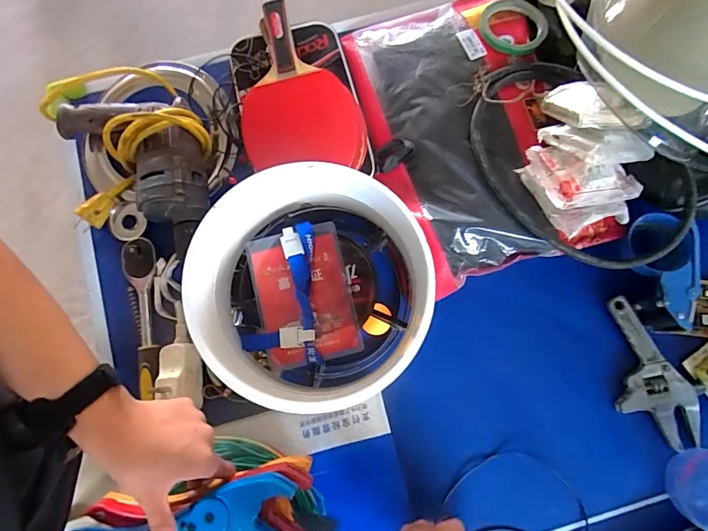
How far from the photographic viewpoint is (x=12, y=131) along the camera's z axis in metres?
1.606

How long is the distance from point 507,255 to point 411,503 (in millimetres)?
325

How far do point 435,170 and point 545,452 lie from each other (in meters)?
0.387

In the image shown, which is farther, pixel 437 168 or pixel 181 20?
pixel 181 20

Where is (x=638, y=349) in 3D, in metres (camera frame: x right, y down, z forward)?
(0.372, 0.110, 0.553)

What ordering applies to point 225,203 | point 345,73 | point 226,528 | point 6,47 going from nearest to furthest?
point 225,203, point 226,528, point 345,73, point 6,47

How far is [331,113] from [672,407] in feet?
1.900

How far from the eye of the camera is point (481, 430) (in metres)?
0.551

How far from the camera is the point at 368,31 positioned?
2.049 ft

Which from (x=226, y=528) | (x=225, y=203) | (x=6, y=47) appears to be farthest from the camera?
(x=6, y=47)

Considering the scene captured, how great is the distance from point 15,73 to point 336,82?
5.712ft

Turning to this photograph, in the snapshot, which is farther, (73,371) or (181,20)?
(181,20)

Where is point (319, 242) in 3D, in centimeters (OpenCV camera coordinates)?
(-3.5, -2.5, 45.0)

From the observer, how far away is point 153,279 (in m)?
0.574

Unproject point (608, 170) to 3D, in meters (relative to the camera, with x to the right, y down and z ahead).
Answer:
(0.302, -0.114, 0.500)

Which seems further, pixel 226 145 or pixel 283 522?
pixel 226 145

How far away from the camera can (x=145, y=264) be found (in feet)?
1.880

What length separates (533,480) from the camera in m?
0.536

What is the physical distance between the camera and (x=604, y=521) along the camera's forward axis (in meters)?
0.528

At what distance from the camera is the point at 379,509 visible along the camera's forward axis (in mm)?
520

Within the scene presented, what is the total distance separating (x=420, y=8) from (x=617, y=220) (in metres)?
0.419

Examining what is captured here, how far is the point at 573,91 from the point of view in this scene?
550 mm

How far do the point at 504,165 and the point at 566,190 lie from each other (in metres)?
0.098
